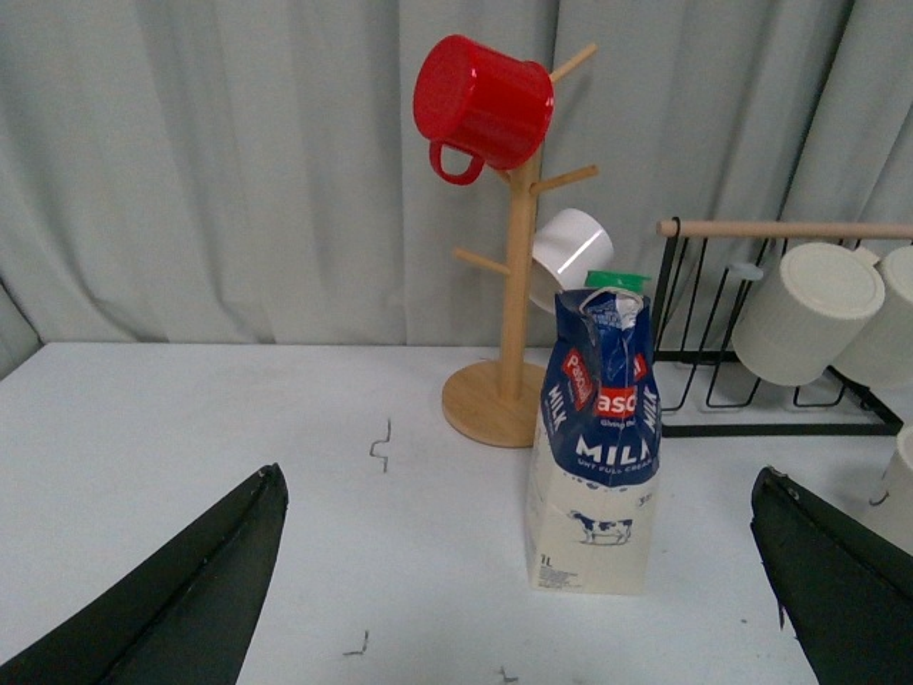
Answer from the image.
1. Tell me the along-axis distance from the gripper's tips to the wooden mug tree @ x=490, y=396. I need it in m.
approximately 0.364 meters
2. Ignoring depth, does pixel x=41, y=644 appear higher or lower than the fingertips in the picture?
lower
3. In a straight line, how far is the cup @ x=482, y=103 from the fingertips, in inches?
approximately 12.0 inches
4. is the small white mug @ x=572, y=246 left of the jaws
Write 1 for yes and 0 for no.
0
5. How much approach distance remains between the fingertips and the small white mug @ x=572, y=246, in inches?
approximately 14.9 inches
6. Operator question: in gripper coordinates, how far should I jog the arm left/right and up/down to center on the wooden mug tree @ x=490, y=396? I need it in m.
right by 0.023 meters and down by 0.234 meters
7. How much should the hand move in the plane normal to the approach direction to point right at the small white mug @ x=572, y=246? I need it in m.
right by 0.089 meters and down by 0.093 meters
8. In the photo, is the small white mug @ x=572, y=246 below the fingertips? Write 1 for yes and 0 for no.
0
